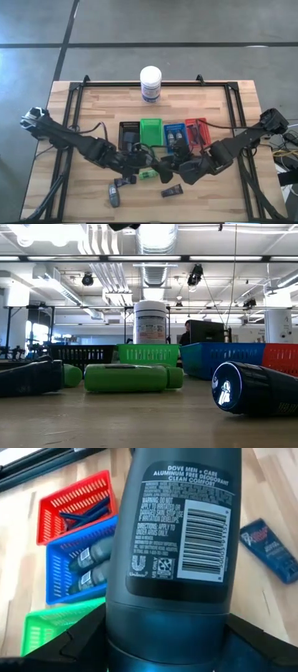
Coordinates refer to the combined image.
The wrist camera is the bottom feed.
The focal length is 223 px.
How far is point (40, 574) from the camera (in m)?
0.488
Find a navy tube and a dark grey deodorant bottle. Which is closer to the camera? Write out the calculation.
Navy tube: pixel (272, 551), depth ≈ 29.3 cm
Dark grey deodorant bottle: pixel (180, 551), depth ≈ 7.1 cm
Depths: 7.1 < 29.3
Closer: dark grey deodorant bottle
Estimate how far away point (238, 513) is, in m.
0.078
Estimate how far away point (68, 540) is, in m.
0.397
